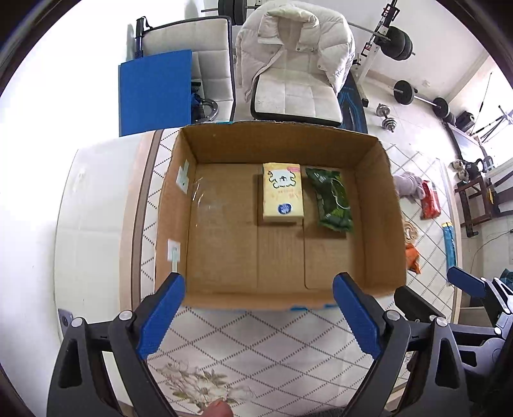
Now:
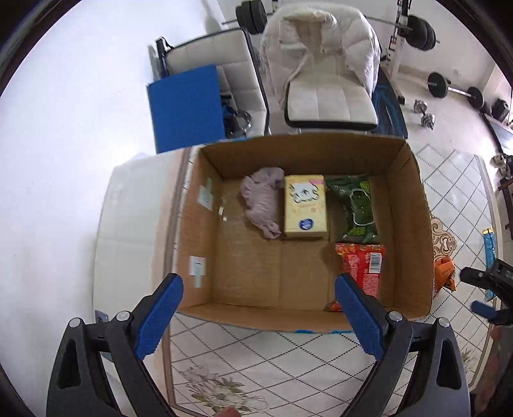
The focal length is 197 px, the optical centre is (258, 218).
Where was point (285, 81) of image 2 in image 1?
[255, 74]
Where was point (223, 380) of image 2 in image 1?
[205, 374]
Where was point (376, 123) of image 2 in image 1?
[340, 121]
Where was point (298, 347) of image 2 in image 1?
[278, 331]
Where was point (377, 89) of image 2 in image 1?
[343, 91]
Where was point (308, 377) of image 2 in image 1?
[290, 361]
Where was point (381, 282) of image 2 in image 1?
[353, 264]
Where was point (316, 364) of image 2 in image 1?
[297, 346]
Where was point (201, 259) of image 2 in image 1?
[178, 245]
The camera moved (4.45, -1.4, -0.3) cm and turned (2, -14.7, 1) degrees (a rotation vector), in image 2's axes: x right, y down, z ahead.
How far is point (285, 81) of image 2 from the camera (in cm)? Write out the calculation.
Same point in image 1: (255, 74)
Lens distortion: too large to triangulate
Depth ≈ 84.8 cm
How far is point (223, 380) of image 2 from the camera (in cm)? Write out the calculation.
Same point in image 1: (205, 374)
Lens distortion: too large to triangulate
Depth ≈ 28.0 cm
